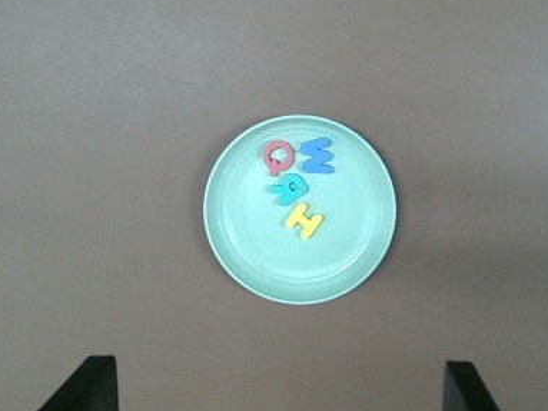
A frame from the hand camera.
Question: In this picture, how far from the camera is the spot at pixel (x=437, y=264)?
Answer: 602 millimetres

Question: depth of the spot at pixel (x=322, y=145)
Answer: 583 millimetres

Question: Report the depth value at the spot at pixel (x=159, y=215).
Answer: 617 millimetres

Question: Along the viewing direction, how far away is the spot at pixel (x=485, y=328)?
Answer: 609 millimetres

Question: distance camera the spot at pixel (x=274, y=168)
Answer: 592 millimetres

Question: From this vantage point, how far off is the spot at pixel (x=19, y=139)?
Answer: 615 millimetres

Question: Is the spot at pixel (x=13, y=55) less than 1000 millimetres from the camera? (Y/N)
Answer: Y

